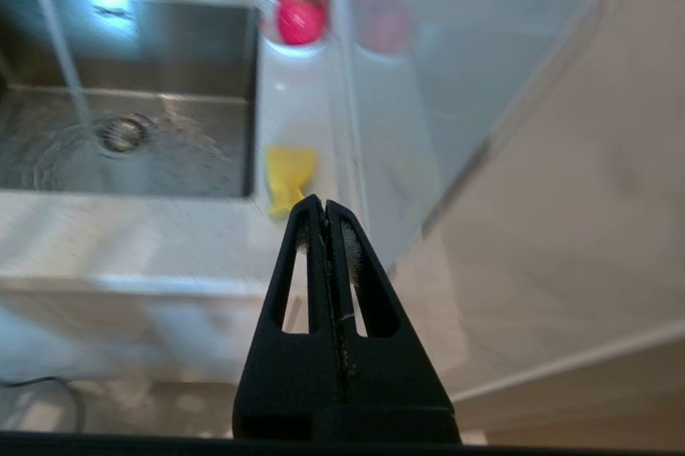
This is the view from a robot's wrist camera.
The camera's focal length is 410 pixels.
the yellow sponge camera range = 50.6 cm.
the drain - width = 10.1 cm.
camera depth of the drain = 79.4 cm.
